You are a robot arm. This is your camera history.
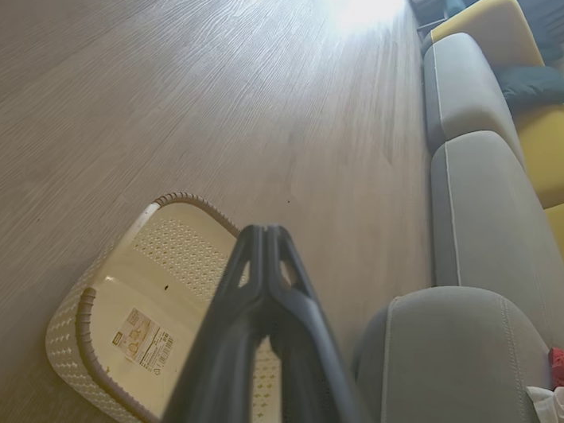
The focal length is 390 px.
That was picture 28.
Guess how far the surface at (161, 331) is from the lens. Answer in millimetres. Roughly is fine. About 539 millimetres.
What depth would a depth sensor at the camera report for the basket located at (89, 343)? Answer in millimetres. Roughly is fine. About 335 millimetres.
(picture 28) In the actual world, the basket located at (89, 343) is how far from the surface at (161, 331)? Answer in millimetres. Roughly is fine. About 210 millimetres.
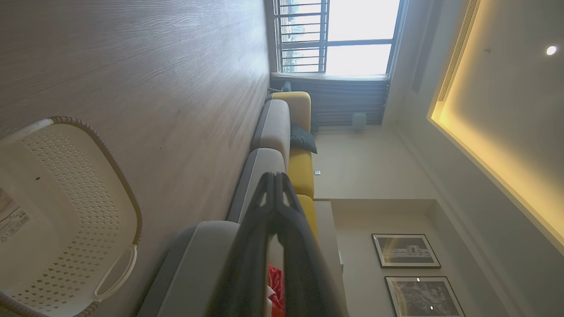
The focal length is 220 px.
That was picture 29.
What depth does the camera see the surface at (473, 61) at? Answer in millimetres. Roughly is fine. About 2743 millimetres.
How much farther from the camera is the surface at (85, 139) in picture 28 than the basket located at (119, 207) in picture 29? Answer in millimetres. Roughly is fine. 110 millimetres.
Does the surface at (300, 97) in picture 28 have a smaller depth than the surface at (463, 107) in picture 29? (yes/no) Yes.
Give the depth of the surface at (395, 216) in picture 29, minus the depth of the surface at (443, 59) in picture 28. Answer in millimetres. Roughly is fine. 559 millimetres.
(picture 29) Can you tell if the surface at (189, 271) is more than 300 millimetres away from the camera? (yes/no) Yes.
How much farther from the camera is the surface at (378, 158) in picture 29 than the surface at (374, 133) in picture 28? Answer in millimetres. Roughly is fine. 2080 millimetres.
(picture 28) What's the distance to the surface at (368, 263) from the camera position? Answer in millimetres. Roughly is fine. About 1090 millimetres.
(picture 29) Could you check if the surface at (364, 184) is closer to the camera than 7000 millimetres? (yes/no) Yes.
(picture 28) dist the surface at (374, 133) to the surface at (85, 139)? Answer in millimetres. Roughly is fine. About 1139 millimetres.
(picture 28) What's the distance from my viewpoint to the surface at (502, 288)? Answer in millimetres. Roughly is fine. About 1178 millimetres.
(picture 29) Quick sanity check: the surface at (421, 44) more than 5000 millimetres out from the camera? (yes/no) No.
